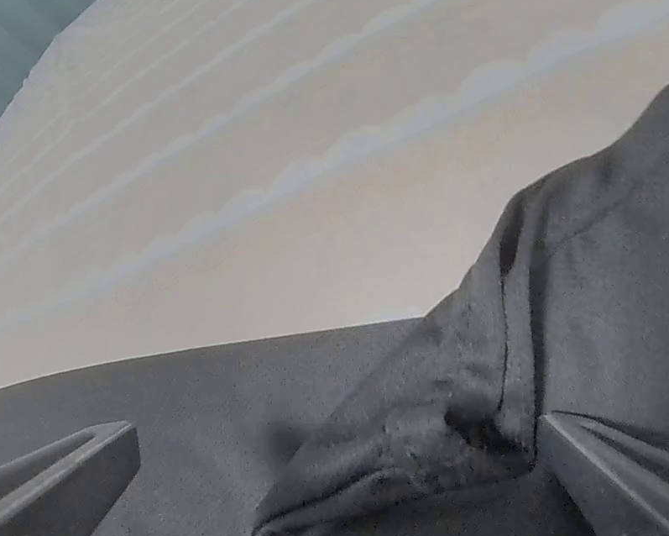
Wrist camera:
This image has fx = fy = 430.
Prompt: the depth at pixel (180, 531)?
Response: ~4.8 in.

Prompt: So how much further back is pixel (98, 360) than pixel (339, 354), then?
Response: ~2.9 in.

Prompt: Which sits in front relative to the camera, pixel (72, 49) or pixel (404, 66)?
Response: Pixel (404, 66).

Prompt: Are the camera and pixel (437, 32) separated by more than 9 in?
Response: No.

Prompt: Are the camera and pixel (483, 346) separated by more than 7.8 in?
Response: No.

Prompt: For the log: distance between pixel (437, 32) and pixel (483, 346)?
Response: ~5.6 in.

